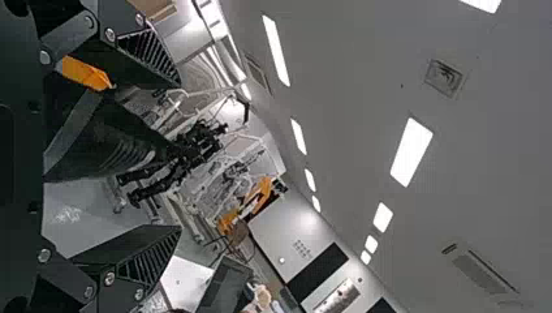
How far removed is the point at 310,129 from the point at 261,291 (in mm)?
3818

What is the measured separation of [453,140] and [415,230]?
87.98 inches

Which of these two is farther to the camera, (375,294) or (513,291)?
(375,294)

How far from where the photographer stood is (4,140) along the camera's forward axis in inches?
2.98

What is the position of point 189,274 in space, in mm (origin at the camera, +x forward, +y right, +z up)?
(1223, -396, -519)

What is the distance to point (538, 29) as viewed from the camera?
1.469 metres

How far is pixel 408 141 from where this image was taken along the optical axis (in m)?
2.909

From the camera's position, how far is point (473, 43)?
70.60 inches

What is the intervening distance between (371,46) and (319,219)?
21.284 feet

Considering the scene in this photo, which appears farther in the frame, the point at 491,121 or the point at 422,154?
the point at 422,154

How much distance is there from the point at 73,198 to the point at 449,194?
139.84 inches

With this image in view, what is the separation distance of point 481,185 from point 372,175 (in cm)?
181.1

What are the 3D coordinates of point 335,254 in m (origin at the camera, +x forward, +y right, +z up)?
(8.198, 1.590, -2.898)

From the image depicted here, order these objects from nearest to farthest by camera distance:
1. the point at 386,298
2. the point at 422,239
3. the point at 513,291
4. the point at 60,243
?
the point at 60,243, the point at 513,291, the point at 422,239, the point at 386,298

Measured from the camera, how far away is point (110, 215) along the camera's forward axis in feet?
8.407

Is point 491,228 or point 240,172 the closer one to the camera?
point 491,228

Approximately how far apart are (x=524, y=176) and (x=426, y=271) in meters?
3.409

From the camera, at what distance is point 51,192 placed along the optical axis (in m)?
2.044

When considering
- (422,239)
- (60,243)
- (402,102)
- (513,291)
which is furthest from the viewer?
(422,239)

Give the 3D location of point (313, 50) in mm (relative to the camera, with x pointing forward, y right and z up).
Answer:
(3530, 408, 1312)

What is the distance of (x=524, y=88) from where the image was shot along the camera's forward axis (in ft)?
5.591

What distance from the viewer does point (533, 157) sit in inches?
76.25

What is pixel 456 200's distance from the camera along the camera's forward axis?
2.968 meters
